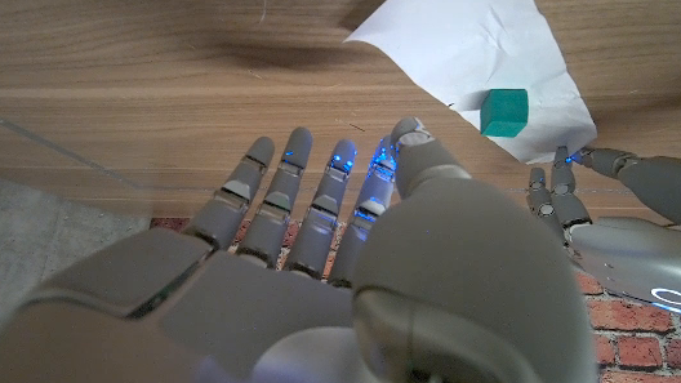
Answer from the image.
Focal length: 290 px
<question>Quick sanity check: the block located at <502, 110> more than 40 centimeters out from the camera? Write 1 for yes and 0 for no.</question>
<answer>0</answer>
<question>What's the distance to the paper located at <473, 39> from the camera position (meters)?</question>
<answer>From the lens, the paper located at <473, 39> is about 0.195 meters away.</answer>
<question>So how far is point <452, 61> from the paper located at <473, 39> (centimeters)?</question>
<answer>Between point <452, 61> and the paper located at <473, 39>, the distance is 2.0 centimeters.</answer>
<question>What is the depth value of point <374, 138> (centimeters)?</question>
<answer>The distance from the camera to point <374, 138> is 32.1 centimeters.</answer>
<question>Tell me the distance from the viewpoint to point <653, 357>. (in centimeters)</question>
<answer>From where the picture was taken, point <653, 357> is about 66.7 centimeters away.</answer>
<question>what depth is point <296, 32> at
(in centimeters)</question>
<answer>In this image, the depth of point <296, 32> is roughly 18.9 centimeters.</answer>
